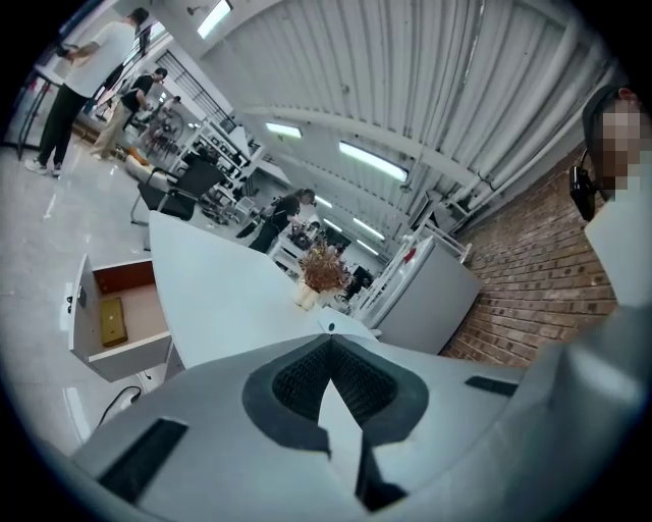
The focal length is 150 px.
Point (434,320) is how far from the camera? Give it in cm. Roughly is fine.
92 cm

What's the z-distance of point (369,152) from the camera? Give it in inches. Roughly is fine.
80 in

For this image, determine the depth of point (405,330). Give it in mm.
959 mm

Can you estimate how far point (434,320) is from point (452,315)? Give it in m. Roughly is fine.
0.15 m

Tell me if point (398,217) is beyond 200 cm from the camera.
Yes

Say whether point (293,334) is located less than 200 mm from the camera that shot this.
No

